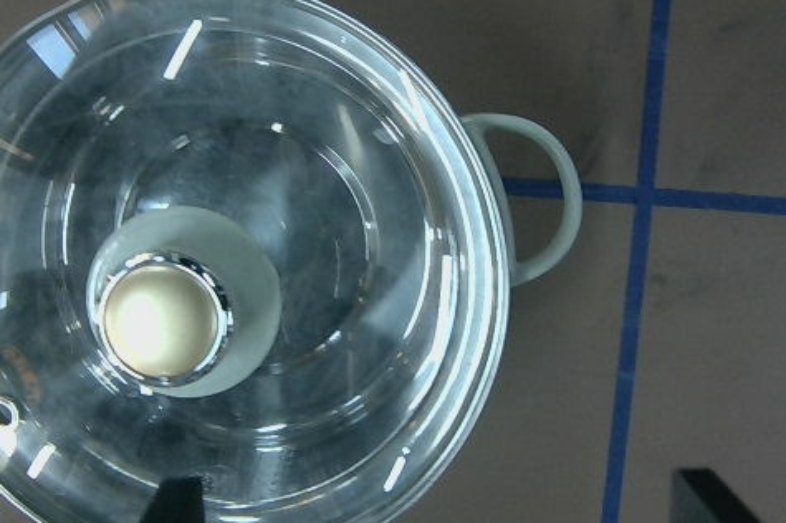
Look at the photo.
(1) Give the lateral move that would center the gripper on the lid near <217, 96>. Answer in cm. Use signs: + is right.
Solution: -8.3
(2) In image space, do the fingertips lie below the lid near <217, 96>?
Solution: yes
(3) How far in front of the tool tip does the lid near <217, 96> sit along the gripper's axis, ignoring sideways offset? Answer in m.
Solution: 0.192
